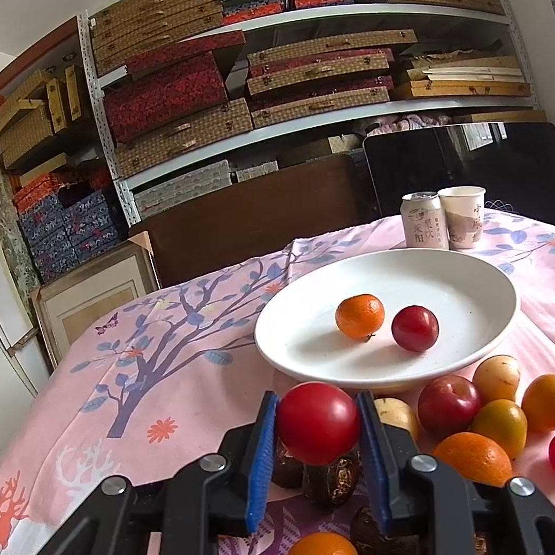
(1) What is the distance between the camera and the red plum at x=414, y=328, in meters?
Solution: 0.253 m.
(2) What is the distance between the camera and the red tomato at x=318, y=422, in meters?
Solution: 0.104 m.
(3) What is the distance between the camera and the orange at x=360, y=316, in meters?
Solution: 0.288 m.
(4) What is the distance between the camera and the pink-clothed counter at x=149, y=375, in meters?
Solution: 0.356 m.
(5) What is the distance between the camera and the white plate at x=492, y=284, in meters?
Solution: 0.300 m.
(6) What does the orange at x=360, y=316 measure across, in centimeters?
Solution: Approximately 4.4 cm.
